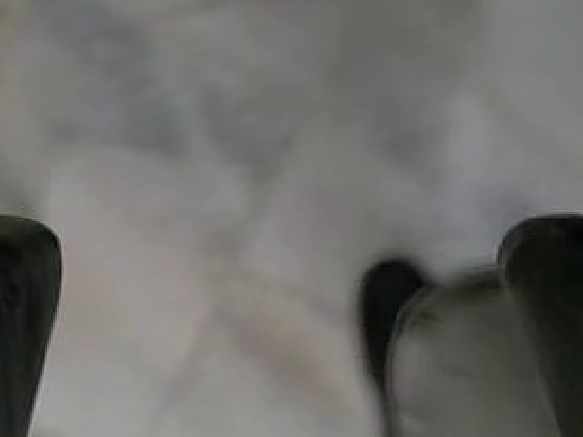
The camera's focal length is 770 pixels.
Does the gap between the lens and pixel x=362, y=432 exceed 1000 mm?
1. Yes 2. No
2
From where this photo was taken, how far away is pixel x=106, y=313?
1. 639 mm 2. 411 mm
1
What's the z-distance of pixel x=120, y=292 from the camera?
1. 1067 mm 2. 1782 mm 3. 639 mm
3
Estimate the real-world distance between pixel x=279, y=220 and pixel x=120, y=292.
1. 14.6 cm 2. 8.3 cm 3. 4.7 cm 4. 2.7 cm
1
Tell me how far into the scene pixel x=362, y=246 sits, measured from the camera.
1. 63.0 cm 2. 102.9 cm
1
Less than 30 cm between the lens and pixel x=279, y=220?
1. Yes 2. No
2
